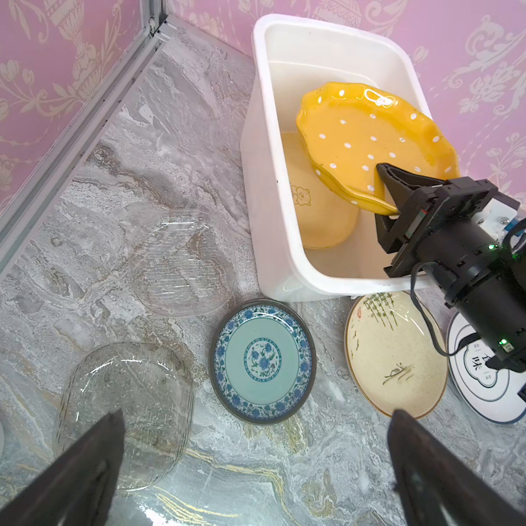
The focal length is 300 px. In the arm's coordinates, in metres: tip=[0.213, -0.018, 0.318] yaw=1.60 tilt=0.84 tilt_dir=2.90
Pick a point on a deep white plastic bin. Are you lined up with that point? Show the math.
Deep white plastic bin: pixel (307, 53)
Spot straight below the gripper: (184, 385)
Offset right in the picture ≈ 0.124 m
Offset up in the picture ≈ 0.387 m
Picture right, in the arm's axes = (cos(yaw), sin(yaw)) = (cos(1.60), sin(1.60)) = (-0.029, 1.000)
Picture up, in the arm's axes = (-sin(yaw), cos(yaw)) = (-1.000, -0.029)
Move = offset right × picture right + offset up × picture up = 0.124 × (-0.029, 1.000) + 0.387 × (-1.000, -0.029) = (-0.391, 0.113) m
New position = tip + move = (0.213, -0.018) + (-0.391, 0.113) = (-0.178, 0.095) m
Length of the move = √((-0.391)² + 0.113²) = 0.407 m
Lined up (within 0.02 m)? 0.407 ≥ 0.02, so no
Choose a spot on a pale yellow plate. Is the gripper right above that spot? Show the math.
Pale yellow plate: pixel (360, 126)
Spot straight below the gripper: (184, 385)
Offset right in the picture ≈ 0.175 m
Offset up in the picture ≈ 0.271 m
Picture right, in the arm's axes = (cos(yaw), sin(yaw)) = (cos(1.60), sin(1.60)) = (-0.029, 1.000)
Picture up, in the arm's axes = (-sin(yaw), cos(yaw)) = (-1.000, -0.029)
Move = offset right × picture right + offset up × picture up = 0.175 × (-0.029, 1.000) + 0.271 × (-1.000, -0.029) = (-0.276, 0.167) m
New position = tip + move = (0.213, -0.018) + (-0.276, 0.167) = (-0.063, 0.149) m
Length of the move = √((-0.276)² + 0.167²) = 0.323 m
Lined up (within 0.02 m)? 0.323 ≥ 0.02, so no
